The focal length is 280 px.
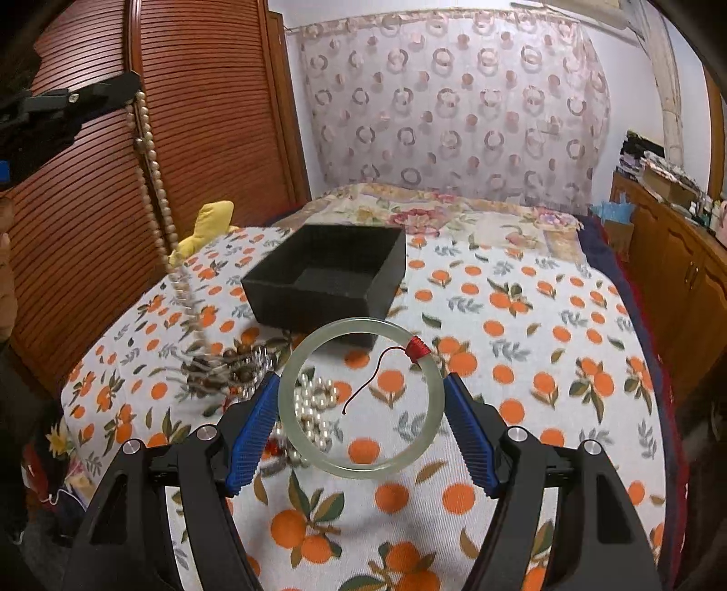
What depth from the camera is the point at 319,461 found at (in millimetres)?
110

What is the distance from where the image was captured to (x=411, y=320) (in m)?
0.26

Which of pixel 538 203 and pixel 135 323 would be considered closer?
pixel 135 323

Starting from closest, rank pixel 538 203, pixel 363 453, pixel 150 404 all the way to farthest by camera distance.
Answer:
pixel 363 453
pixel 150 404
pixel 538 203

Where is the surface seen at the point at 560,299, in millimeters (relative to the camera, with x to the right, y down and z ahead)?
(224, -8, 259)

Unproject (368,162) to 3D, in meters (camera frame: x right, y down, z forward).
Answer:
(0.047, -1.150, 2.014)

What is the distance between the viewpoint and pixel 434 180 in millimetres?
1926

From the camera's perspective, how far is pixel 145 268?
73.1 centimetres

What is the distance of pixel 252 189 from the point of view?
43.27 inches

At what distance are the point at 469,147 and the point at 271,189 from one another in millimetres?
1404

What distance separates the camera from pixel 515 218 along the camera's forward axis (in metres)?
1.08

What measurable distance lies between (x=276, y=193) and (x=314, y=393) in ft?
4.16

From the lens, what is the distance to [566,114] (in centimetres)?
115.9

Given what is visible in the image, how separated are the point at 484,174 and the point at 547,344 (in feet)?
6.43

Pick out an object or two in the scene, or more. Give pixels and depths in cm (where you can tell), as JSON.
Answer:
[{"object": "orange-print bedspread", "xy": [523, 364], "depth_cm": 20.6}, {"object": "pale green jade bangle", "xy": [291, 364]}, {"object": "wooden louvred wardrobe", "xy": [182, 137], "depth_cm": 69.3}, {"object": "red thread wrap", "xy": [417, 350]}, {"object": "necklace", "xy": [157, 191]}, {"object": "black open box", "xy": [327, 273], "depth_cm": 34.2}]

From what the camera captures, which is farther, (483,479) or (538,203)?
(538,203)

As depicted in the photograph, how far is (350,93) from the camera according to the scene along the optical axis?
1680 millimetres

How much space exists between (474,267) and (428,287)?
0.238 ft
